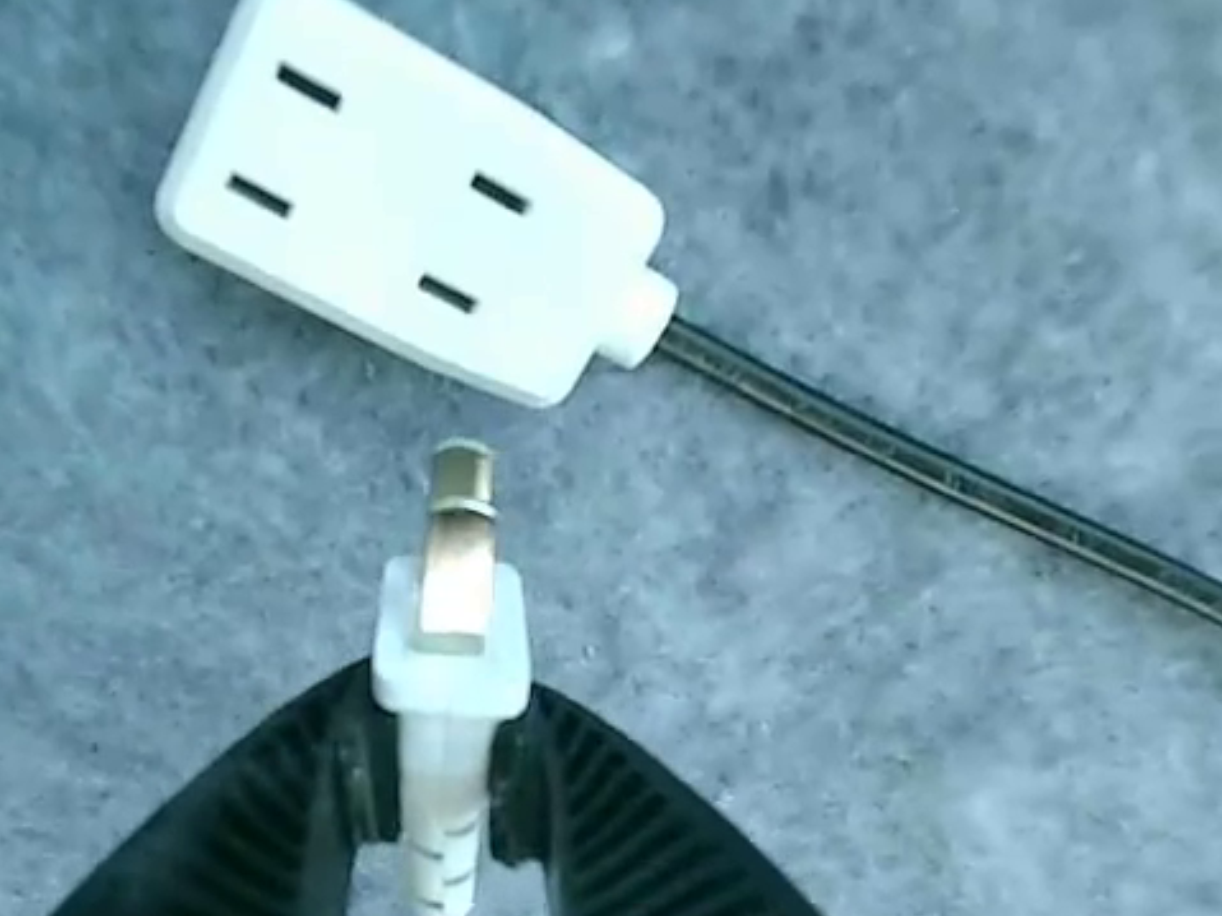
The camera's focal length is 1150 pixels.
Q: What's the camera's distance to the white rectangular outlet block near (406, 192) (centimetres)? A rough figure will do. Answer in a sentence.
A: In this image, the depth of the white rectangular outlet block near (406, 192) is roughly 12 centimeters.
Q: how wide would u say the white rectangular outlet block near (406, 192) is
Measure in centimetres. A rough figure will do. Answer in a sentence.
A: Width-wise, the white rectangular outlet block near (406, 192) comes in at 3 centimeters.
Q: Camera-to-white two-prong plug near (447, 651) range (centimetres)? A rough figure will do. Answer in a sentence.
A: As far as I can tell, the white two-prong plug near (447, 651) is 11 centimeters from the camera.
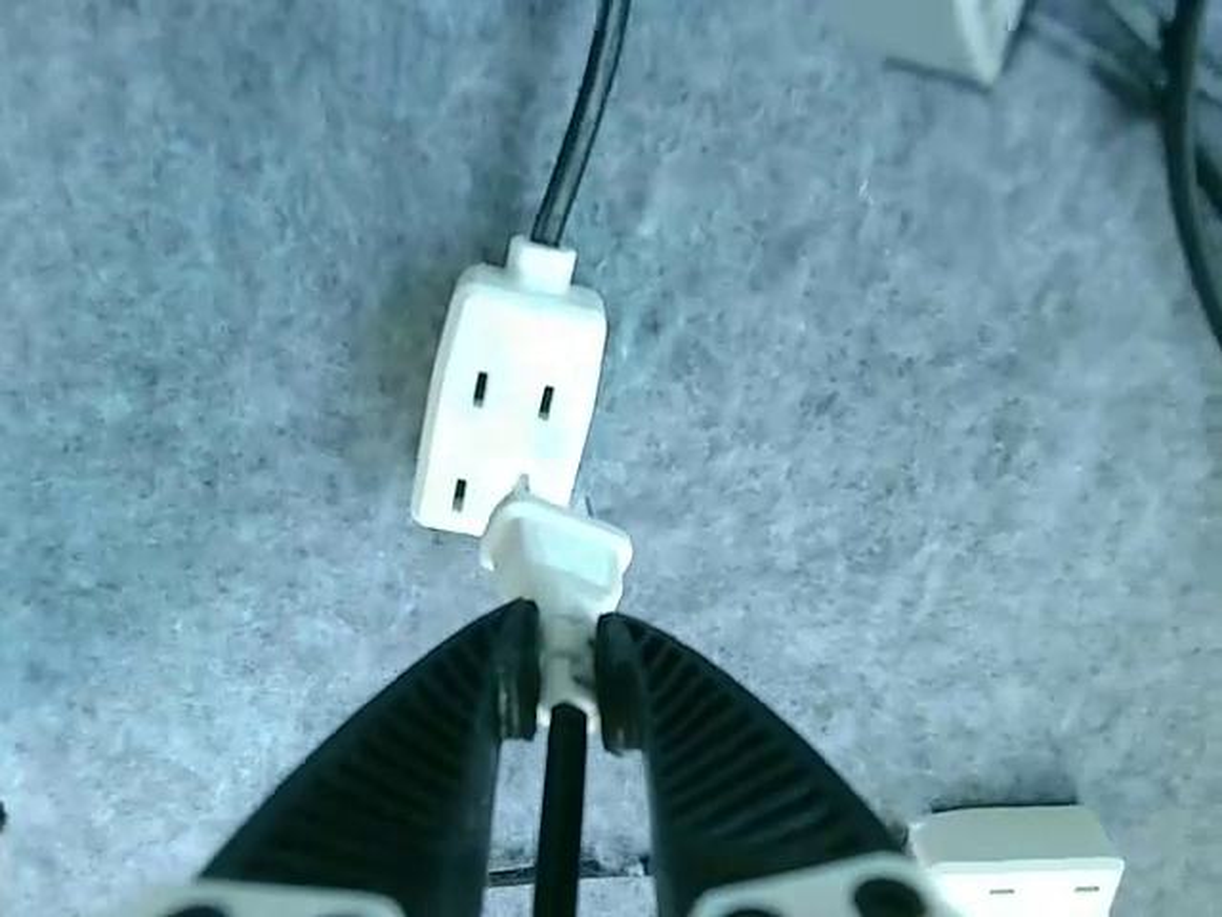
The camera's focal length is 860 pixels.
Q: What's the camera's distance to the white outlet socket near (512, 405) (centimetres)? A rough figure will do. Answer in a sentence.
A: In this image, the depth of the white outlet socket near (512, 405) is roughly 16 centimeters.
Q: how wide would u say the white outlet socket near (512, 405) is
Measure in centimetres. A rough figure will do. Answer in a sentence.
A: Width-wise, the white outlet socket near (512, 405) comes in at 3 centimeters.
